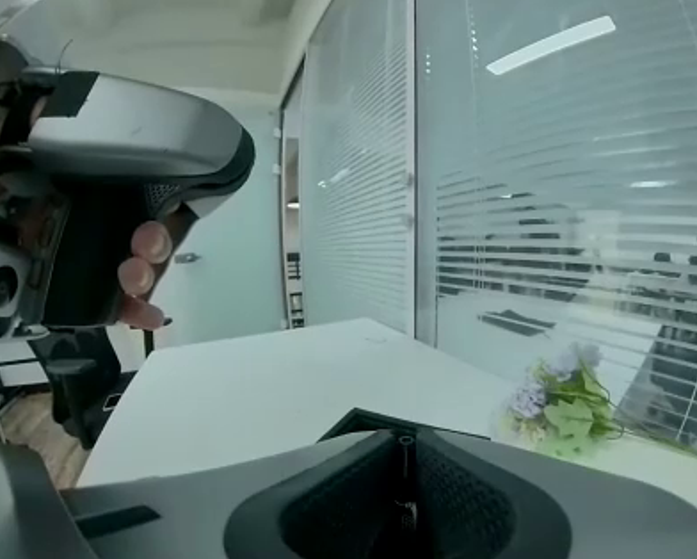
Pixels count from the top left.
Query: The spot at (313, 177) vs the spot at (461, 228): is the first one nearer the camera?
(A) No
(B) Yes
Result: (A) No
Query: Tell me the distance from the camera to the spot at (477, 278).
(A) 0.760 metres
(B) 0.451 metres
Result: (B) 0.451 metres
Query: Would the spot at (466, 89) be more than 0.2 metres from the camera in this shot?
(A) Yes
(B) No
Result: (A) Yes
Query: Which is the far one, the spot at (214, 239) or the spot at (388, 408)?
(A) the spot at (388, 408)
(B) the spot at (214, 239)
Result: (B) the spot at (214, 239)
